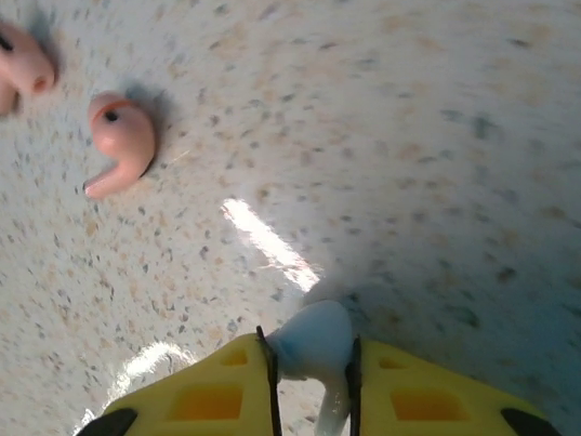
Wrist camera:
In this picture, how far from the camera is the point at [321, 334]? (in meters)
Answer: about 0.085 m
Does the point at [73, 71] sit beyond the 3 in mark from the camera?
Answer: yep
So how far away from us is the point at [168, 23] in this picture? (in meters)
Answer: about 0.111 m
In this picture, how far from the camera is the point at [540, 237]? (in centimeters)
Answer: about 7.7 cm
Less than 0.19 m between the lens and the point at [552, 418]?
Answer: yep
